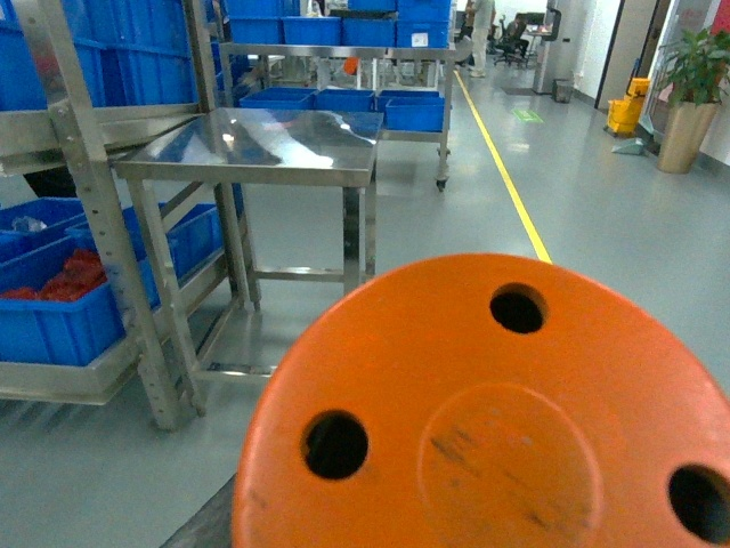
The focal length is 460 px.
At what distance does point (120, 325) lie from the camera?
1.150 metres

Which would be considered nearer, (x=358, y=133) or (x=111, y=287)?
(x=111, y=287)

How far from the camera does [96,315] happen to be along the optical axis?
1055mm

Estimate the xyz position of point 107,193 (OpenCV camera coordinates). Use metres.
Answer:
(-0.560, -0.192, 0.956)

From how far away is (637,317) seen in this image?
78 mm

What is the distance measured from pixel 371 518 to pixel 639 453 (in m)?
0.039

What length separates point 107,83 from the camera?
1.168m

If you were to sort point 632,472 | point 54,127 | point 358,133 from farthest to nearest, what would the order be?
point 358,133 > point 54,127 > point 632,472

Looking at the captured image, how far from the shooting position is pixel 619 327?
0.251 feet

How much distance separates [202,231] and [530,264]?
68.01 inches

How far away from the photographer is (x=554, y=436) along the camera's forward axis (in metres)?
0.068

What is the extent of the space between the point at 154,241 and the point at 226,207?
22.58 inches

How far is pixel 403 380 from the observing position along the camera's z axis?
0.245 feet

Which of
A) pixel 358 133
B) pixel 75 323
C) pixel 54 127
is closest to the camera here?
pixel 54 127

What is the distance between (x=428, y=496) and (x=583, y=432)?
2.5 cm

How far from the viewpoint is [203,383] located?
152.7 cm

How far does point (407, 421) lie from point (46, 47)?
3.352 feet

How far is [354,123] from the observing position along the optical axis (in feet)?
4.383

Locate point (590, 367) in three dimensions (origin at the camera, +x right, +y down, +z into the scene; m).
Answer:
(0.035, 0.013, 0.073)

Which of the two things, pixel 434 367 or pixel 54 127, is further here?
pixel 54 127

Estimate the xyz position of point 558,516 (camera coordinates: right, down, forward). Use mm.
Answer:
(25, 31, 61)

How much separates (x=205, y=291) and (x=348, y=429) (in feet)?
5.431
